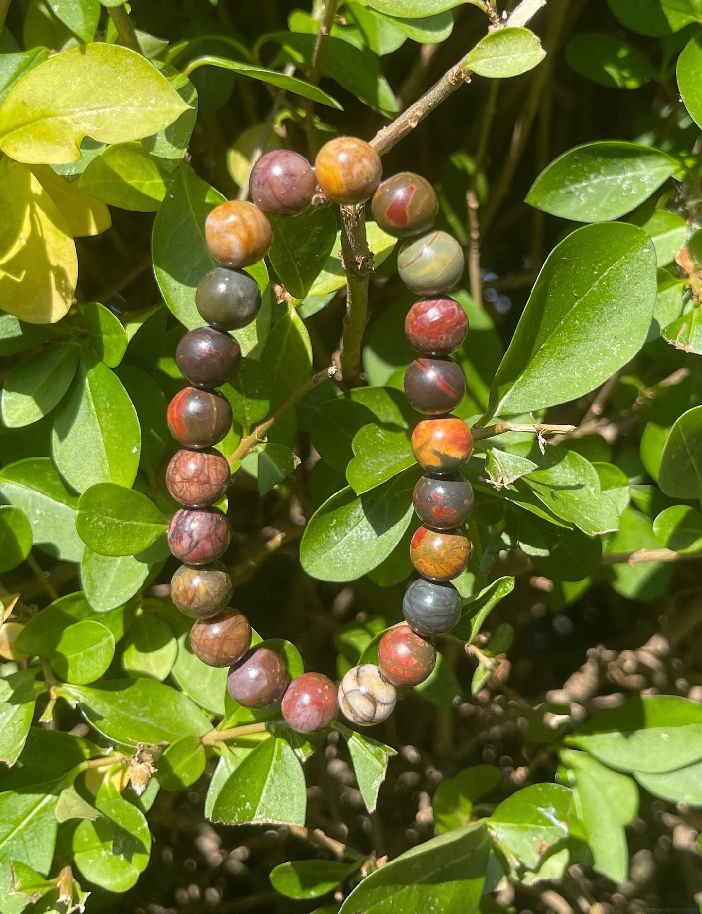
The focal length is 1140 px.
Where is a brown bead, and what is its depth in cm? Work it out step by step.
Location: (237, 233)
Opposite edges: (213, 209), (263, 257)
Span in pixels = √((263 - 213)² + (257 - 209)²) = 69 px
True span ≈ 1.0 cm
Distance = focal length · true span / span in pixels = 1140 · 1.0 / 69 = 16.5 cm
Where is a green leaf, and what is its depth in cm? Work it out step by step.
Location: (580, 319)
Opposite edges: (512, 414), (640, 229)
Span in pixels = √((640 - 512)² + (414 - 229)²) = 225 px
True span ≈ 3.5 cm
Distance = focal length · true span / span in pixels = 1140 · 3.5 / 225 = 17.7 cm
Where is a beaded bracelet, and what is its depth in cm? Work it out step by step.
Location: (422, 392)
Opposite edges: (312, 730), (335, 141)
Span in pixels = √((335 - 312)² + (730 - 141)²) = 589 px
True span ≈ 9.0 cm
Distance = focal length · true span / span in pixels = 1140 · 9.0 / 589 = 17.4 cm
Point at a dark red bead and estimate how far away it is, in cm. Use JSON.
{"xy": [436, 325], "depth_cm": 17.2}
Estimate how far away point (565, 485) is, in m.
0.189
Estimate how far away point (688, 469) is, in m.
0.198
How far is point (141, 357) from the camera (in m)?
0.202
